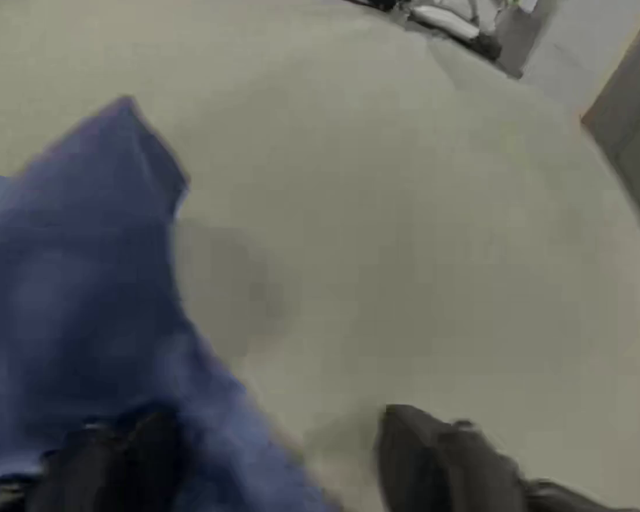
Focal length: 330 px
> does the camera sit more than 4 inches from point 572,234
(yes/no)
Yes
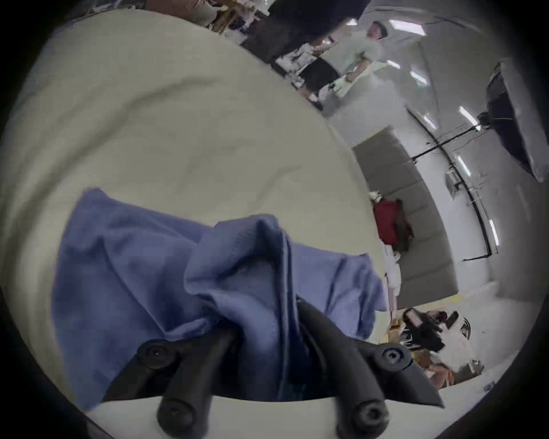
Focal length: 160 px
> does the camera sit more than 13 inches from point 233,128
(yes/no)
No
